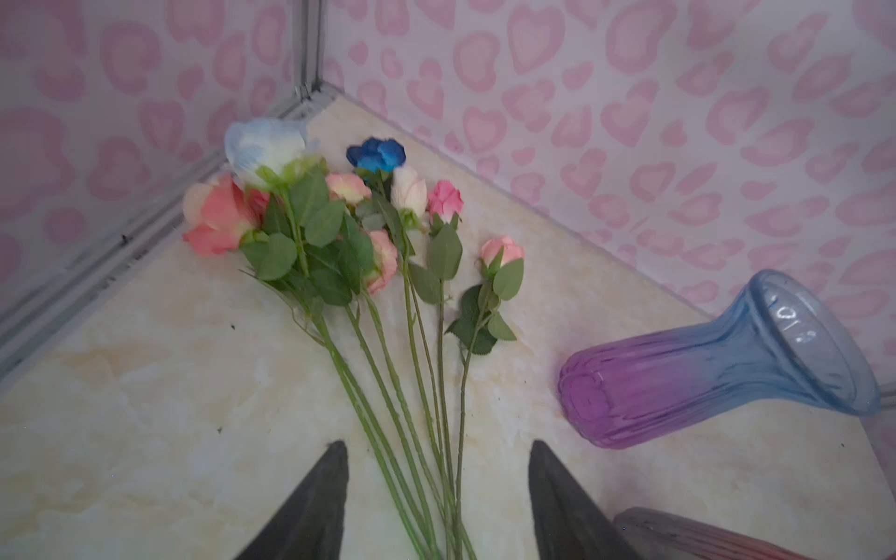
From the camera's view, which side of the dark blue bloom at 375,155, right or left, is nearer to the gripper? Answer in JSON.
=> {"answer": "right"}
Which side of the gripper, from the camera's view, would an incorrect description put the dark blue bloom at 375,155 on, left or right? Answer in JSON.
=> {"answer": "right"}
